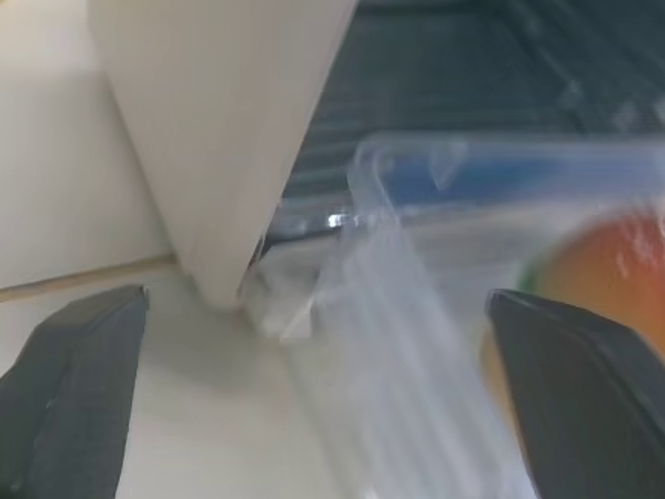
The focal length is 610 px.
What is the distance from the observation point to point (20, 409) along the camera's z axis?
0.061 meters

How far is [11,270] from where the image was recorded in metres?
0.224

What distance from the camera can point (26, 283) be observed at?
223 millimetres

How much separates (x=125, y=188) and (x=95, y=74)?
0.083 metres

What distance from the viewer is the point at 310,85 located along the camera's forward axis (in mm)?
136

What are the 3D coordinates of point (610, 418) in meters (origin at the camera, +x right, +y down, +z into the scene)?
(0.031, 0.019, 0.070)

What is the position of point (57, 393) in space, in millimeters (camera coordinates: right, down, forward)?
(-30, 16, 63)

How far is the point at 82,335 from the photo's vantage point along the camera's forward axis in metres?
0.073

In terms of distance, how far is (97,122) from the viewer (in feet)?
0.932

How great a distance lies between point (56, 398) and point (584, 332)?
0.211 ft

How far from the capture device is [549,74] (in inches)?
13.29

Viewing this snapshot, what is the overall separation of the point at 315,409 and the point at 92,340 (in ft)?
0.520

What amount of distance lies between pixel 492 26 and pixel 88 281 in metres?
0.272

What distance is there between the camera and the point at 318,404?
0.224 metres

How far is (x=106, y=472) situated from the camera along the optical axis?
0.074 metres

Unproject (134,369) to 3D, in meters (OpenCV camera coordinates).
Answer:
(-0.031, 0.019, 0.091)
